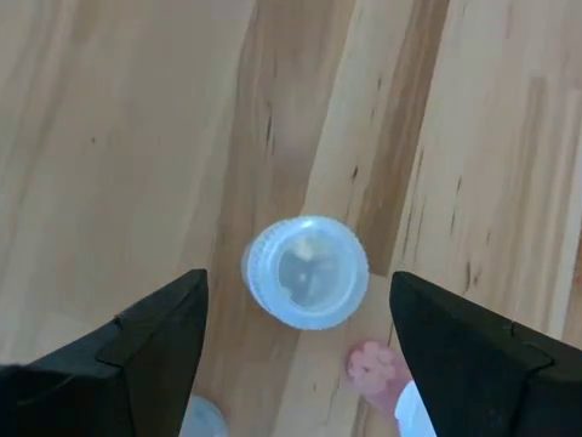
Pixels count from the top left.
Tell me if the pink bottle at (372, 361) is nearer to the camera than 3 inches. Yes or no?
No
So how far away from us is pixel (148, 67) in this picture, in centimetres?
~16.1 centimetres
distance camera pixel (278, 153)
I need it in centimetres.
~16.8 centimetres
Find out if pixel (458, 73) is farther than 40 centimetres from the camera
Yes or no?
No
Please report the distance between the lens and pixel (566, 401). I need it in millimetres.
~53 millimetres
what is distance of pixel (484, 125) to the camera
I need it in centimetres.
~18.6 centimetres
